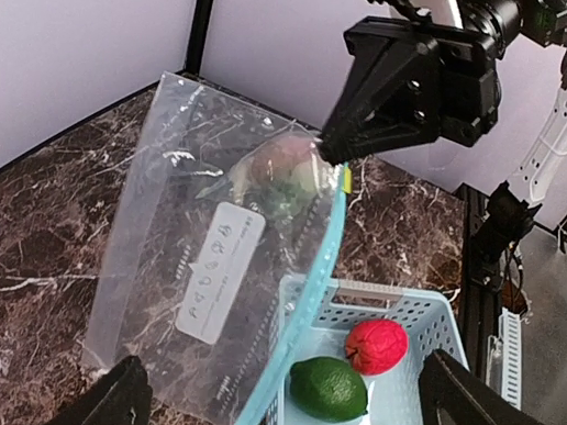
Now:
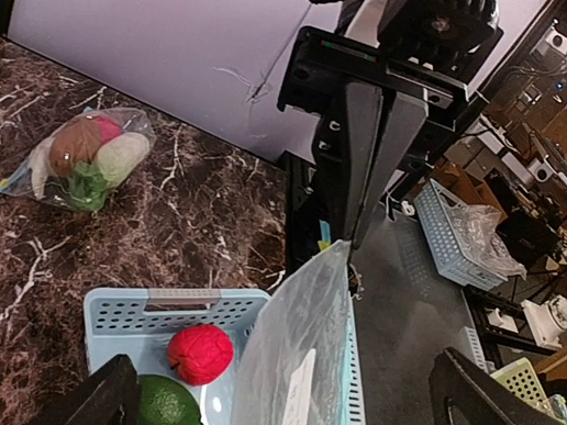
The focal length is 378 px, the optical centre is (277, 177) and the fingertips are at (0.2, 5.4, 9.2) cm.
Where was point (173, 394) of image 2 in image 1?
[347, 375]
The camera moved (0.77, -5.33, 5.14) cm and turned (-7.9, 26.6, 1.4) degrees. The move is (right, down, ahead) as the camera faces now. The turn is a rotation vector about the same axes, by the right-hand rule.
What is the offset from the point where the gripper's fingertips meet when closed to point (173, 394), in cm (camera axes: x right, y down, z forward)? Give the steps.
In image 1: (347, 375)
Lens distortion: too large to triangulate
Estimated depth ≈ 29.7 cm
Right of the camera ≈ -9.6 cm
Down from the camera ≈ 19.9 cm
From the fingertips = (right, down, depth) - fingertips = (-9.6, 19.9, 29.7) - (0.2, 5.4, 9.2) = (-9.8, 14.5, 20.5) cm
Would the fingertips close on that exact spot? no
